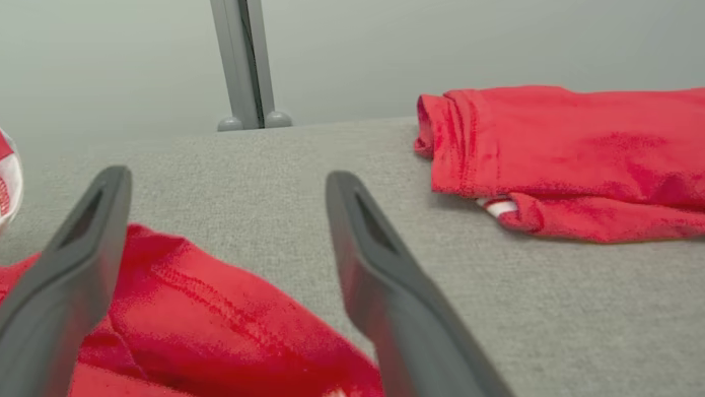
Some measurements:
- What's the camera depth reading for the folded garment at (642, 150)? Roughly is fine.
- Close to 0.30 m.
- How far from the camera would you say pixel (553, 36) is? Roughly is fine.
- Pixel (553, 36) sits about 0.69 m away.
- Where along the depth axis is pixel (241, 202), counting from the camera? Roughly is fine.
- 0.32 m from the camera.
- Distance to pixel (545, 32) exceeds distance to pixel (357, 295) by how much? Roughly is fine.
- Close to 0.59 m.
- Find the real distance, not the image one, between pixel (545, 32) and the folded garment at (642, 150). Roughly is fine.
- Just about 0.43 m.
